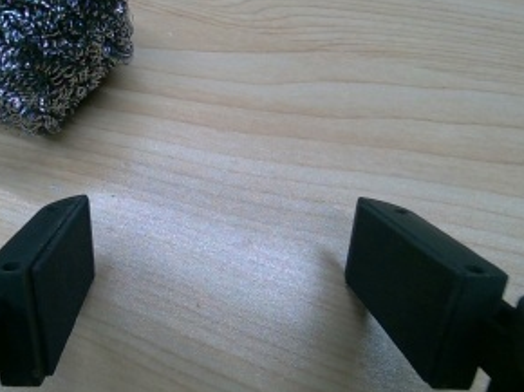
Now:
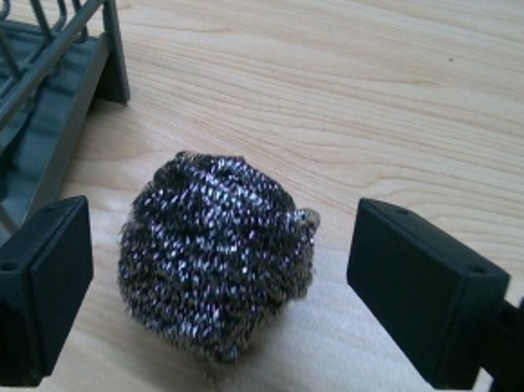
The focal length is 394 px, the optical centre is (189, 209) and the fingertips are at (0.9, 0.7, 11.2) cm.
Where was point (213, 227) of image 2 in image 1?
out of view
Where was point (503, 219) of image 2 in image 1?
[350, 14]
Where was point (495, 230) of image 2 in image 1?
[343, 23]
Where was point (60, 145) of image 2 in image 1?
out of view
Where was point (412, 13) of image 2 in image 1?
out of view
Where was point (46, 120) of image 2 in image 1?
out of view
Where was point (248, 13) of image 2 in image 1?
out of view
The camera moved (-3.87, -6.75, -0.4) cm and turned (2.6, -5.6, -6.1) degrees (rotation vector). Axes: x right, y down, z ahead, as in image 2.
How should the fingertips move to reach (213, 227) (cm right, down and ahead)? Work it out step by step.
Match in image 1: out of view, so can't triangulate
Depth by eye ≈ 11.0 cm
Right of the camera = (x - centre x) × depth / focal length = (213 - 189) × 11.0 / 394 = 0.7 cm
Down from the camera = (y - centre y) × depth / focal length = (227 - 209) × 11.0 / 394 = 0.5 cm
From the fingertips = (right, down, depth) - fingertips = (0.7, 0.5, 11.0) - (0.9, 0.7, 11.2) = (-0.2, -0.2, -0.2) cm
Between the fingers? yes
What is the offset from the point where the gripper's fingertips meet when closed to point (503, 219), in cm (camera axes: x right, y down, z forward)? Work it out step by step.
Match in image 1: (350, 14)
Lens distortion: small
Corrected for the turn = (350, 14) rotated by (-2.6, 5.6, 6.1) degrees = (413, 48)
Shift in y = 48 - 219 = -171 px
Pixels from centre = 48 - 209 = -161 px
Depth = (focal length × move down - pixels from centre × move ahead) / shift = (394 × (-6.75) - (-161) × (-0.4)) / (-171) = (-2659.5 - 64.4) / (-171) = -2723.9 / (-171) = 15.9 cm
Right of the camera = (x - centre x) × depth / focal length = (503 - 189) × 15.9 / 394 = 12.7 cm
Down from the camera = (y - centre y) × depth / focal length = (219 - 209) × 15.9 / 394 = 0.4 cm
From the fingertips = (right, down, depth) - fingertips = (12.7, 0.4, 15.9) - (0.9, 0.7, 11.2) = (11.8, -0.3, 4.7) cm
Between the fingers? no
